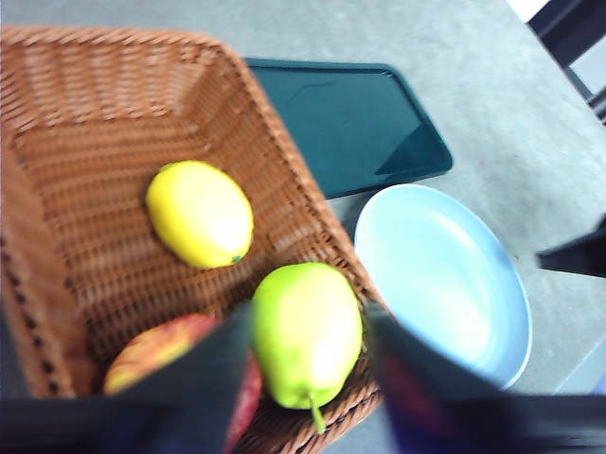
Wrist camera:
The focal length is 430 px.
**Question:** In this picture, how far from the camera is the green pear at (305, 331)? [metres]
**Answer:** 0.238 m

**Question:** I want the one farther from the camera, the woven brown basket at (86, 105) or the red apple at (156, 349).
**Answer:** The woven brown basket

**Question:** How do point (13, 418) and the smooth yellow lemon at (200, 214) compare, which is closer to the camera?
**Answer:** Point (13, 418)

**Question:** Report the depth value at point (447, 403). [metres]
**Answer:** 0.071 m

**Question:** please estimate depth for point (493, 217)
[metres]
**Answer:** 0.514 m

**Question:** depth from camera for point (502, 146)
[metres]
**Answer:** 0.609 m

